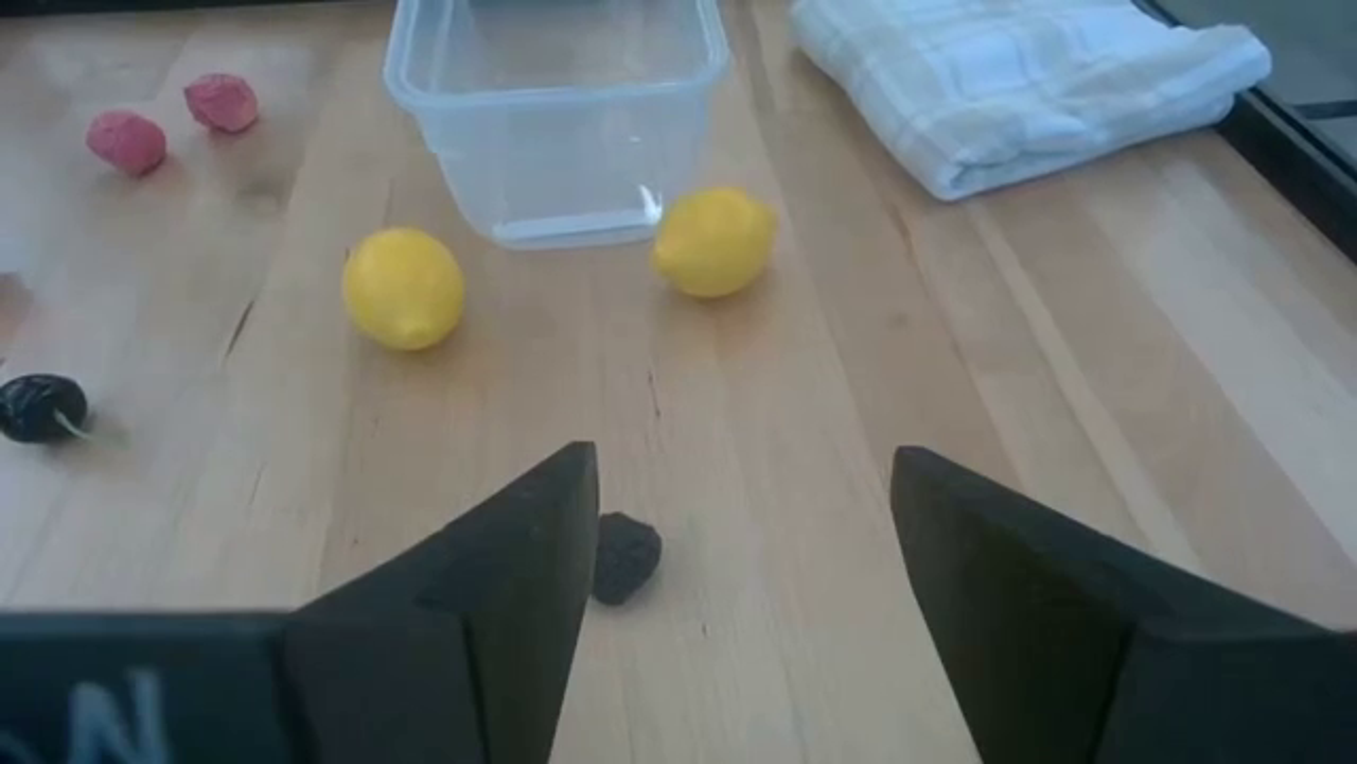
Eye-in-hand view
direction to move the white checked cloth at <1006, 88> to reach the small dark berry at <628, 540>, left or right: left
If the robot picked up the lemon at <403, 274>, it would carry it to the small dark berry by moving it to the right in the frame.
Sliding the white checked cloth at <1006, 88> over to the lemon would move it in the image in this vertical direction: down.
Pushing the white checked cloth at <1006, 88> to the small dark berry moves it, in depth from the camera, closer
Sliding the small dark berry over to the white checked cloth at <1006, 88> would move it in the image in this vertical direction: up.
